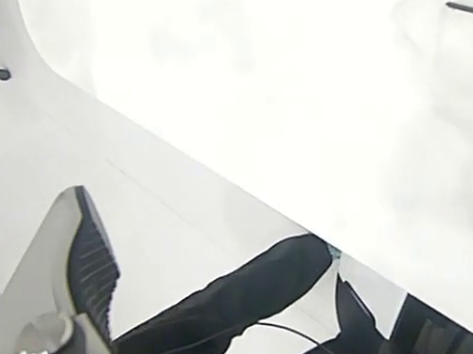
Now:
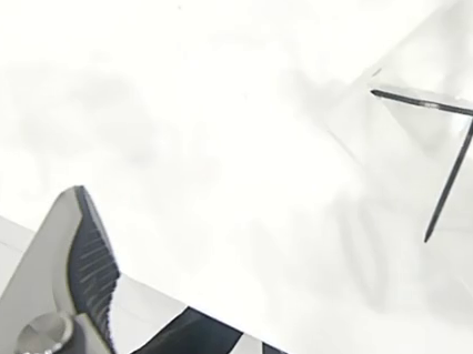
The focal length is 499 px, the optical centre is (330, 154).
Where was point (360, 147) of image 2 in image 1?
[432, 58]
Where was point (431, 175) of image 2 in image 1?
out of view
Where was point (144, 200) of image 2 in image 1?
[242, 105]
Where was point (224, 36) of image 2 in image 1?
out of view
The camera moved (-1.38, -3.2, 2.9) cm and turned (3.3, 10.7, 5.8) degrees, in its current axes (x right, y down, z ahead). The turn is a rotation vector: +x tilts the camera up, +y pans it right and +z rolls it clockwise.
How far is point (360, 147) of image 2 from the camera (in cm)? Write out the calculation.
Same point in image 1: (432, 58)
Lens distortion: small
Without the rotation = (432, 58) rotated by (-3.3, -10.7, -5.8) degrees = (329, 84)
Shift in y = 84 − 147 = -63 px
Pixels from centre = 84 − 154 = -70 px
Depth = (focal length × move down − pixels from centre × move ahead) / shift = (499 × (-3.2) − (-70) × 2.9) / (-63) = (-1596.8 − (-203)) / (-63) = -1393.8 / (-63) = 22.1 cm
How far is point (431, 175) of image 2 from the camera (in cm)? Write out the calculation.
Same point in image 1: out of view, so can't triangulate
Depth by eye ≈ 21.3 cm
